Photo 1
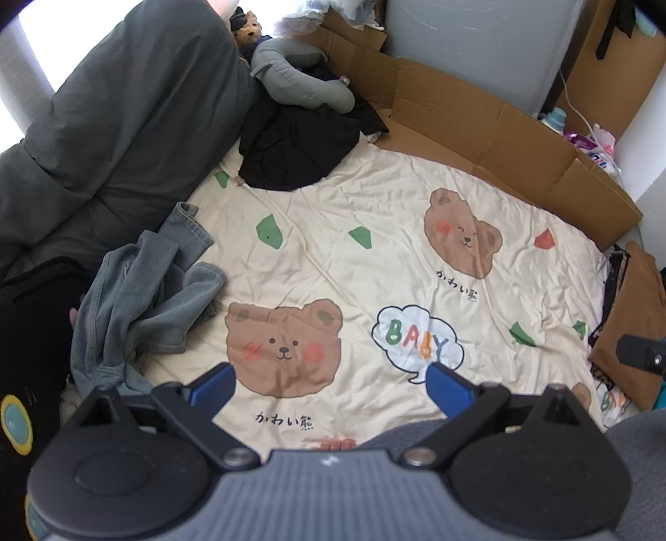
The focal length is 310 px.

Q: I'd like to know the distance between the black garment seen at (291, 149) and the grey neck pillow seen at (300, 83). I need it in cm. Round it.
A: ~15 centimeters.
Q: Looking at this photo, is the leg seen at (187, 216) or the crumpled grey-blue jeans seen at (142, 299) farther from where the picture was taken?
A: The leg.
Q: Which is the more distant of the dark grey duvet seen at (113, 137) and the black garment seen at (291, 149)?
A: The black garment.
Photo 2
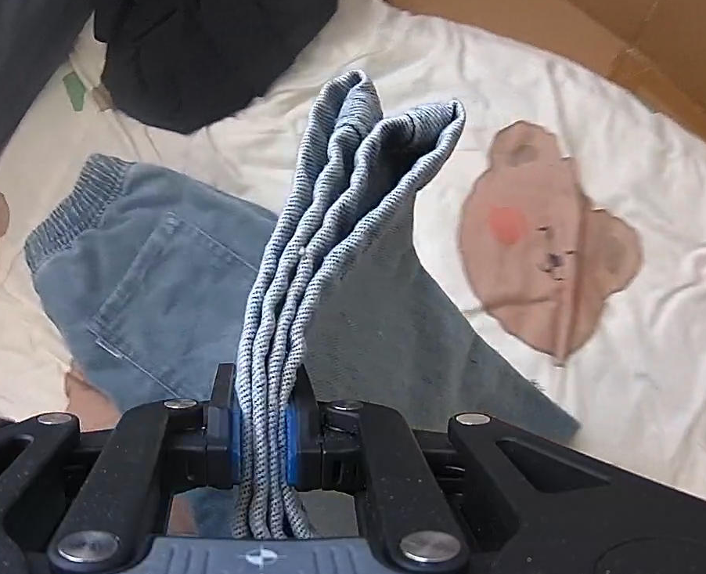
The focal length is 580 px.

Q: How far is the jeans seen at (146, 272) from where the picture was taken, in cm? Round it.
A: ~55 centimeters.
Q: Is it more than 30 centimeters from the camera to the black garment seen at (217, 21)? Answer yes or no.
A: Yes.
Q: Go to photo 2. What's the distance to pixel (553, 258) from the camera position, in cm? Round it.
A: ~55 centimeters.
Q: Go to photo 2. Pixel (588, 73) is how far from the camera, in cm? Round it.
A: ~58 centimeters.
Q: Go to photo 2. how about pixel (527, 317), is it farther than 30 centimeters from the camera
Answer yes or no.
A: Yes.
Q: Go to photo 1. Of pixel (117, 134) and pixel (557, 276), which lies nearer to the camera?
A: Pixel (117, 134).
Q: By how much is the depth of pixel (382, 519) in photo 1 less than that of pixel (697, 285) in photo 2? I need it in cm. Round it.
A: 49 centimeters.
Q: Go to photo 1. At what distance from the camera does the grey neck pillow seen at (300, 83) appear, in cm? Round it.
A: ~55 centimeters.
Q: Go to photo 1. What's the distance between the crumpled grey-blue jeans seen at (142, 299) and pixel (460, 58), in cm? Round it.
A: ~81 centimeters.
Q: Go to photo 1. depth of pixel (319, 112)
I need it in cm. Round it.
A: ~60 centimeters.
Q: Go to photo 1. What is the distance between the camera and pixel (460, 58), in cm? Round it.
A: ~52 centimeters.
